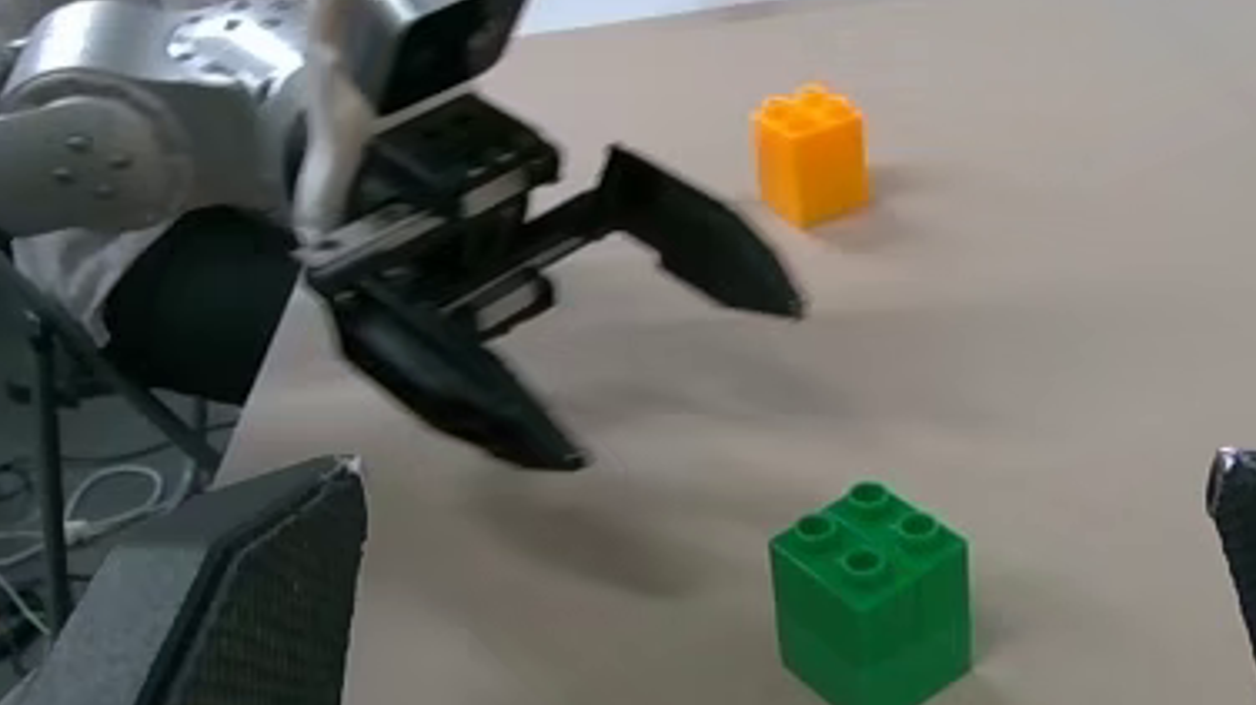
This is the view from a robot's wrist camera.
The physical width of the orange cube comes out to 4.2 cm.
